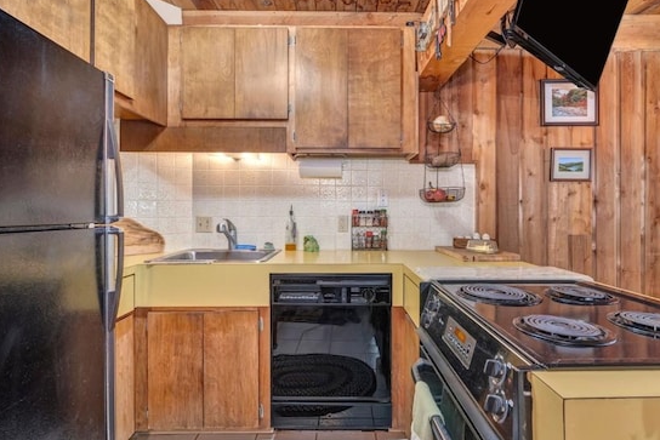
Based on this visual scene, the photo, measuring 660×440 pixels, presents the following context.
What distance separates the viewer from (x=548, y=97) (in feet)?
7.98

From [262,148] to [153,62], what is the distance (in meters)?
0.72

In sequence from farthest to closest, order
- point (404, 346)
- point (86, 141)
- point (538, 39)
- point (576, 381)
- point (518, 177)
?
point (518, 177) > point (404, 346) > point (538, 39) > point (86, 141) > point (576, 381)

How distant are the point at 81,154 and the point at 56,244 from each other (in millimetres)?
279

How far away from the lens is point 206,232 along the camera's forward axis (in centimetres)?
258

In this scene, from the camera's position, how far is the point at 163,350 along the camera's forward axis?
1.97 meters

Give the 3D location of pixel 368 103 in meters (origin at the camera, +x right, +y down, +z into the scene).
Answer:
(0.22, -0.68, 2.20)

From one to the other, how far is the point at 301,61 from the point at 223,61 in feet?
1.47

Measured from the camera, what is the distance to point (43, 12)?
4.25 feet

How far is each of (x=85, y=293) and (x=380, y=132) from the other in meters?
1.63

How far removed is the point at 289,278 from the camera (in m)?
1.98

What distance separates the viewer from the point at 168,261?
6.73ft

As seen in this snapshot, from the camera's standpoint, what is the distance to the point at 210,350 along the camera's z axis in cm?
197

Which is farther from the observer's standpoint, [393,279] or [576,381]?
[393,279]

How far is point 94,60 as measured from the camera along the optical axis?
5.25ft

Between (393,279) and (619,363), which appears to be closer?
(619,363)

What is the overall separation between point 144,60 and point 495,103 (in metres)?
2.08

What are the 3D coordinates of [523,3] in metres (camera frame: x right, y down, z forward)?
(0.69, -0.78, 1.33)

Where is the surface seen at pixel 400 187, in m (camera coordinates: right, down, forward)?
(0.48, -0.22, 2.54)

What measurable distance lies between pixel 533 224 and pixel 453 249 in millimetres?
609

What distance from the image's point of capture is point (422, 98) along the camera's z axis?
2.47m

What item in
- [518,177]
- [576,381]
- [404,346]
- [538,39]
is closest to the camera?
[576,381]

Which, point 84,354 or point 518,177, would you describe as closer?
point 84,354
